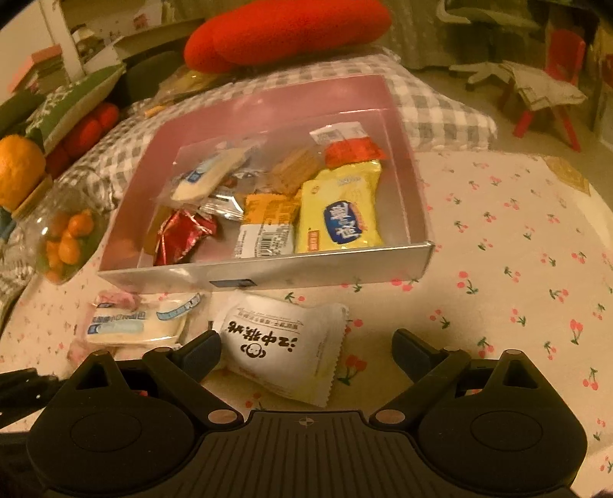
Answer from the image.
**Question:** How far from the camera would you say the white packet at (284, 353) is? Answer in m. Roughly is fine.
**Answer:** 0.15

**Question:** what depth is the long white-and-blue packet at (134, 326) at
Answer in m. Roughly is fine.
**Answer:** 0.17

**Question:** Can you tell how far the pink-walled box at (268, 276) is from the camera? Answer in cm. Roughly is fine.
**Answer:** 18

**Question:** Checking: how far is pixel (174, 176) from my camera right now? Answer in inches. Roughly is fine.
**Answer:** 11

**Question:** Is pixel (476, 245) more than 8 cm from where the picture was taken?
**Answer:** yes

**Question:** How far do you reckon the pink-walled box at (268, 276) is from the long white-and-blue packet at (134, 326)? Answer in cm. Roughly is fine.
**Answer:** 10

